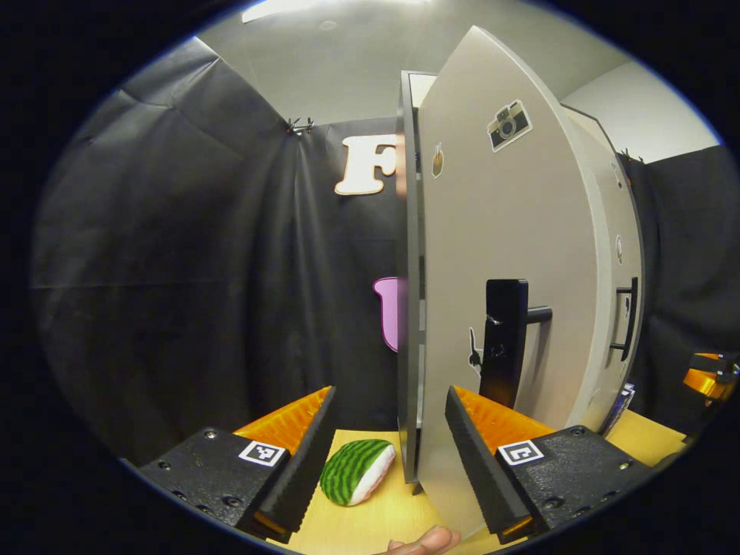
the spot at (328, 256) camera depth = 84 centimetres
the spot at (469, 269) depth from viewpoint = 21 centimetres
the spot at (521, 273) or the spot at (286, 385) farther away = The spot at (286, 385)
